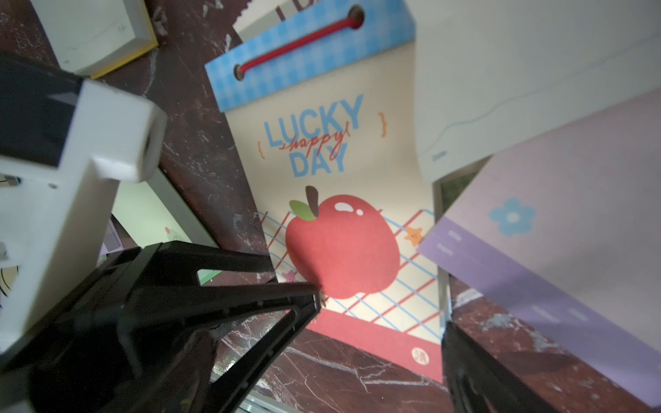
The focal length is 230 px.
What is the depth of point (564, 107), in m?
0.064
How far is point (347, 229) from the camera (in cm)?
11.1
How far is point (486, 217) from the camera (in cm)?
8.5
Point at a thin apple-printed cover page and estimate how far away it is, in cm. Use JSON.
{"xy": [324, 136], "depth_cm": 9.7}
